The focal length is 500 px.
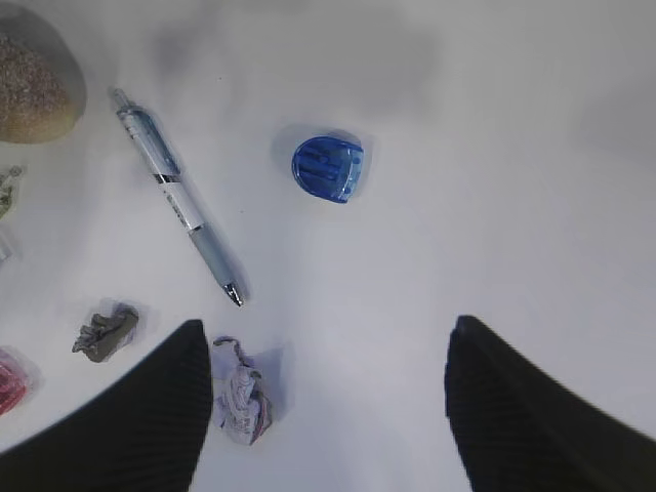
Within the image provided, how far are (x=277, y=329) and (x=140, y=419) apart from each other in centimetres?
24.7

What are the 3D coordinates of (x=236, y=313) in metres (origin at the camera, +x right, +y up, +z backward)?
(-0.060, -0.056, -0.323)

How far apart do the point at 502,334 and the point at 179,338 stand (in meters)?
0.26

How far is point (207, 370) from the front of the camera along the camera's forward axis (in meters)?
0.11

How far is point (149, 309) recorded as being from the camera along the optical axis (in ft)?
1.06

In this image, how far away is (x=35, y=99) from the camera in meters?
0.27

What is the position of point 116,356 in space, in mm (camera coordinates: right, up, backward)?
(-138, -84, -328)

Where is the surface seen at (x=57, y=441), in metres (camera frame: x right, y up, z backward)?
(-0.038, -0.030, -0.071)

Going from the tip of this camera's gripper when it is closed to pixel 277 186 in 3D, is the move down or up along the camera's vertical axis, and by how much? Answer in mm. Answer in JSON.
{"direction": "up", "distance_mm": 51}

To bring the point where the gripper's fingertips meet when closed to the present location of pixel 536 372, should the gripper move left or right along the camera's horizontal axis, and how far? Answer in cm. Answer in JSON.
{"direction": "right", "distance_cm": 3.8}

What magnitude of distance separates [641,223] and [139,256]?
31.1cm

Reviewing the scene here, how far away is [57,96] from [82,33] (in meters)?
0.05

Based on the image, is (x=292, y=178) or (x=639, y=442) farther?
(x=292, y=178)

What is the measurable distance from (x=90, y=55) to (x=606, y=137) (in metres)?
0.32

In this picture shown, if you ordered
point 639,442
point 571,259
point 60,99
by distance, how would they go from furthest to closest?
1. point 571,259
2. point 60,99
3. point 639,442

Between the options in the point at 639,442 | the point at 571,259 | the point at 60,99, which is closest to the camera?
the point at 639,442

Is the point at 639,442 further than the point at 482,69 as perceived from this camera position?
No

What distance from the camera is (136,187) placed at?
0.32 m

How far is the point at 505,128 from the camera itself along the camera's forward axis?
0.30 metres

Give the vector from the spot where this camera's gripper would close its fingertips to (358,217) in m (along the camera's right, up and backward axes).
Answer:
(0.019, 0.031, -0.193)

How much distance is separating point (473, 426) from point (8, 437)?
0.35 metres

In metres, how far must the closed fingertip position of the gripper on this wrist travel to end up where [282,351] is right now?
0.21

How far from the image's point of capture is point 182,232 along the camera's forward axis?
12.51 inches

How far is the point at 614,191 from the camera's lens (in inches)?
12.09

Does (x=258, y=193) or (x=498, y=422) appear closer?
(x=498, y=422)

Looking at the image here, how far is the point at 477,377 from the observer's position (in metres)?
0.10

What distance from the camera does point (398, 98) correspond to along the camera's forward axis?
1.000 ft
